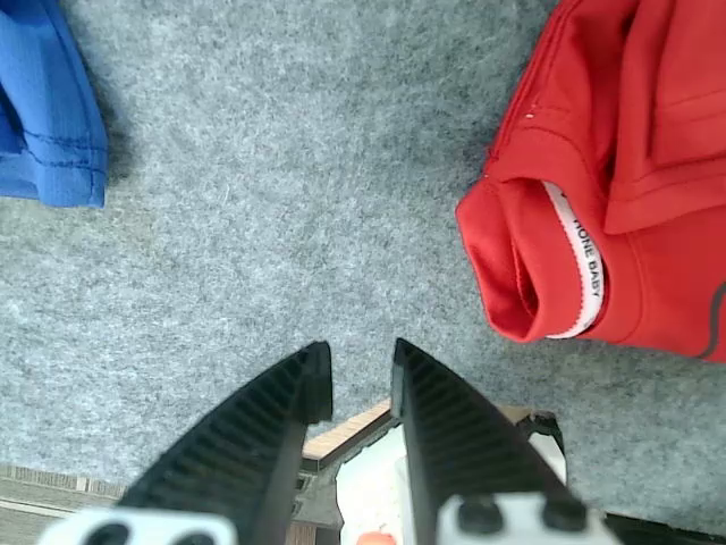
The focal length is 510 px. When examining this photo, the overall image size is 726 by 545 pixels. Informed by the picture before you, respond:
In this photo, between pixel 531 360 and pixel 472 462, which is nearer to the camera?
pixel 472 462

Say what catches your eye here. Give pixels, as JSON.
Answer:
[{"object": "white neck label", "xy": [590, 271]}]

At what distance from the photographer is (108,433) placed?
0.182 meters

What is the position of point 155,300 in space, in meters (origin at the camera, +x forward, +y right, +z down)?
(0.155, -0.059, 0.009)

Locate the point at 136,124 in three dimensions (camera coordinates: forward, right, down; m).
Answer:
(0.127, -0.053, -0.035)

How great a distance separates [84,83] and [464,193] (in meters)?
0.098

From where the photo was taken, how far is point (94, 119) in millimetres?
117

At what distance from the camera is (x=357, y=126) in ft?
0.436

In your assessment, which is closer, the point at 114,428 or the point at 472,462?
the point at 472,462

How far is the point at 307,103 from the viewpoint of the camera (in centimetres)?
12.9

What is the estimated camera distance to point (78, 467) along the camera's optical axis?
0.622ft

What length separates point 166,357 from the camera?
0.167 metres

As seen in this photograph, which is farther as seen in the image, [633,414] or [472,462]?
[633,414]

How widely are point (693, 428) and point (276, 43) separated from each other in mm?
218

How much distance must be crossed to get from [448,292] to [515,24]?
0.255 ft

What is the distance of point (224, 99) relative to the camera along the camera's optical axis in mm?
126

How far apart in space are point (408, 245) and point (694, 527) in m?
0.233

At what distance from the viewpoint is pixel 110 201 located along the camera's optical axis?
13.8 cm
